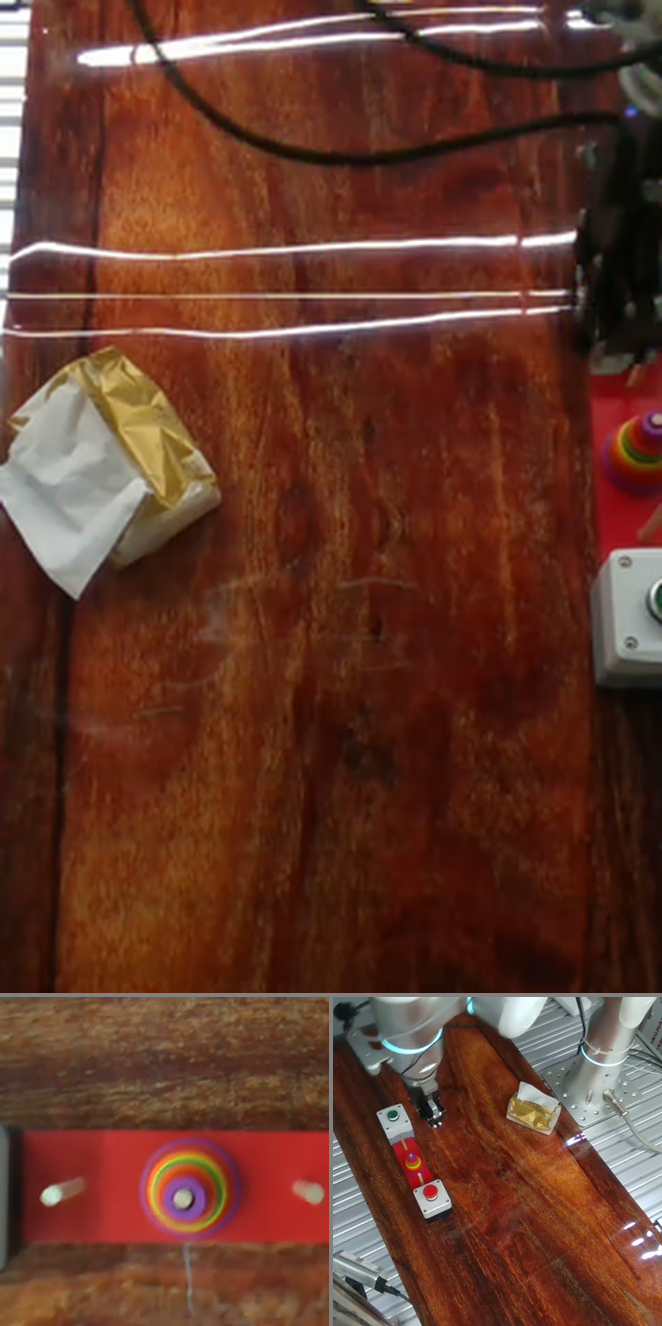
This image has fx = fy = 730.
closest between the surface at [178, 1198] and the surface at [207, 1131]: the surface at [178, 1198]
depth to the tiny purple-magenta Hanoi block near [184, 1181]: 332 millimeters
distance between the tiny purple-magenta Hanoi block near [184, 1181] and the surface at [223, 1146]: 62 millimeters
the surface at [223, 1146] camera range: 387 millimeters
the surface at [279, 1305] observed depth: 398 millimeters
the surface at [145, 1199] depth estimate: 378 millimeters
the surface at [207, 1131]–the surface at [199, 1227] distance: 63 millimeters
